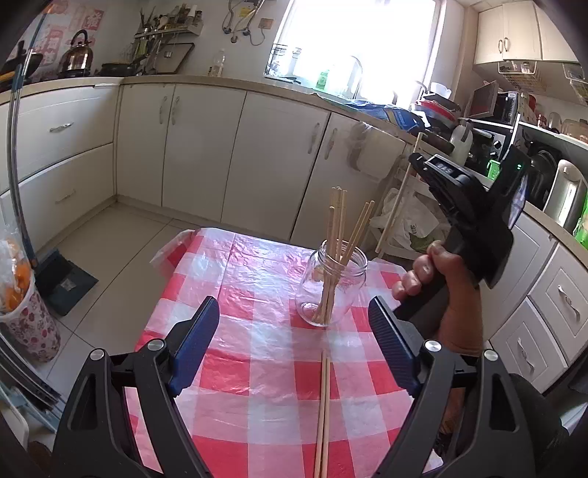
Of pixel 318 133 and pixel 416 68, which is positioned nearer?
pixel 318 133

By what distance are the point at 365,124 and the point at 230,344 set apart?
85.4 centimetres

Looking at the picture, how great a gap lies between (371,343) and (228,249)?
30.0cm

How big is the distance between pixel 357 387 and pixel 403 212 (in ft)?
2.383

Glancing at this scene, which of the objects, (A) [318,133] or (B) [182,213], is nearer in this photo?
(A) [318,133]

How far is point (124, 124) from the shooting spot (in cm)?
85.2

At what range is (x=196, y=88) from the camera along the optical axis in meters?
0.788

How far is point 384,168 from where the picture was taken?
32.19 inches

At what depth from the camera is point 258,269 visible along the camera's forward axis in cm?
39.1

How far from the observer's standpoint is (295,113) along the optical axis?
2.779 feet

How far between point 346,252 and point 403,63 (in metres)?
1.696

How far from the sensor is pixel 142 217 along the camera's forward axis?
1.076 metres

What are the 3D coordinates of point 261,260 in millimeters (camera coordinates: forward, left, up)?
(413, 57, -39)

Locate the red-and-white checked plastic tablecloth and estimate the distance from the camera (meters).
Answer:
[257, 368], 0.236 meters

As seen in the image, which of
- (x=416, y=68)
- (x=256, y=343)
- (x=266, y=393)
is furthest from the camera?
(x=416, y=68)

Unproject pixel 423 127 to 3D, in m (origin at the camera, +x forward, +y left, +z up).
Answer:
(0.847, -0.619, 0.531)

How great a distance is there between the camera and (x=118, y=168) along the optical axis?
983 mm

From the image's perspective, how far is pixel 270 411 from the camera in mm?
191
